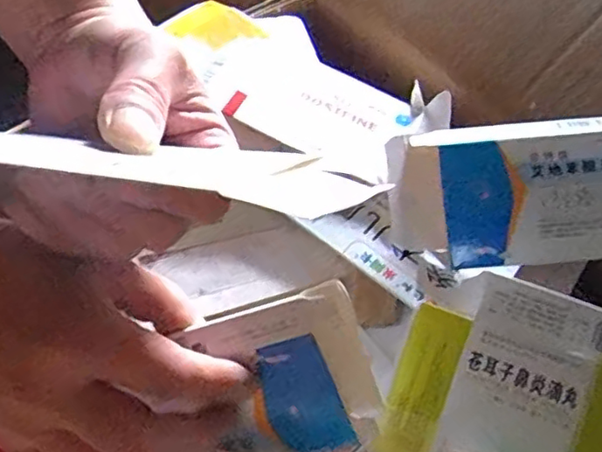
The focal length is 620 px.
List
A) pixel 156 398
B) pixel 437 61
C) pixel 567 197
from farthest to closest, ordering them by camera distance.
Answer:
pixel 437 61 → pixel 567 197 → pixel 156 398

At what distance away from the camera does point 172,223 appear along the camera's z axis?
0.790 feet

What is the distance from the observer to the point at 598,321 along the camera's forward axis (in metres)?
0.293

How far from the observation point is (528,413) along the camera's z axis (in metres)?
0.291

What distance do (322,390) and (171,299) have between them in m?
0.082

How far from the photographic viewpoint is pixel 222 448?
0.293m

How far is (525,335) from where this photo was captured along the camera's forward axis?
0.295 m

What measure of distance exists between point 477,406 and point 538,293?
63 millimetres

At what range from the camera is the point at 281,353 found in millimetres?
287

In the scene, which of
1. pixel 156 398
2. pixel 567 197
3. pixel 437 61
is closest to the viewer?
pixel 156 398

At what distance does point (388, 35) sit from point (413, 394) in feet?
0.814

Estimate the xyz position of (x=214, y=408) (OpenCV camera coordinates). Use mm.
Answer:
(-38, 81, 282)

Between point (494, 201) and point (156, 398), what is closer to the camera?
point (156, 398)

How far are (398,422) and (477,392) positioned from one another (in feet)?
0.138

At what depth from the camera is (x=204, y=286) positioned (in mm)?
332

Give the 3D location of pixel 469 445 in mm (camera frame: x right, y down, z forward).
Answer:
(81, 105, 293)

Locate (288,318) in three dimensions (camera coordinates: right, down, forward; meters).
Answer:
(-0.005, 0.042, 0.285)

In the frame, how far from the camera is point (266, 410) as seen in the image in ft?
0.985

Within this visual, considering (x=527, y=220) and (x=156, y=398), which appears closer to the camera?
(x=156, y=398)

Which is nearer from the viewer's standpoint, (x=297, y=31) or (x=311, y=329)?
(x=311, y=329)

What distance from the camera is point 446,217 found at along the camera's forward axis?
0.330 meters

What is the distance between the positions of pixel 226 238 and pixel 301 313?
0.080 metres

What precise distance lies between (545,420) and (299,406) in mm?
118
